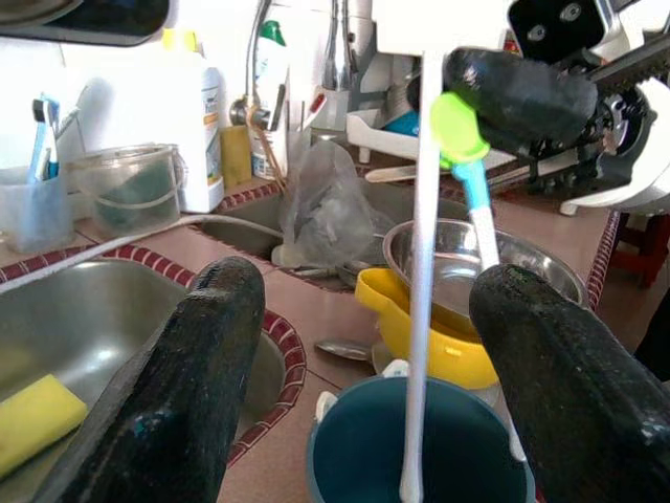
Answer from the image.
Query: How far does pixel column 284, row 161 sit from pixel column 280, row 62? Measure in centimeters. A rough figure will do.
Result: about 16 centimeters
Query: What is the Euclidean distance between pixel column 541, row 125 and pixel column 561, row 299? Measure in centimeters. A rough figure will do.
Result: about 11 centimeters
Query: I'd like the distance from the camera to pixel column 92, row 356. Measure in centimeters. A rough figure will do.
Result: about 49 centimeters
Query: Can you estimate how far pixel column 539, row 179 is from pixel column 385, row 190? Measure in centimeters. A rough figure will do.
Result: about 60 centimeters
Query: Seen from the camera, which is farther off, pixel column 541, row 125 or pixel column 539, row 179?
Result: pixel column 539, row 179
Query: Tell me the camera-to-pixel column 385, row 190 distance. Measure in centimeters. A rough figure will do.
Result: about 79 centimeters
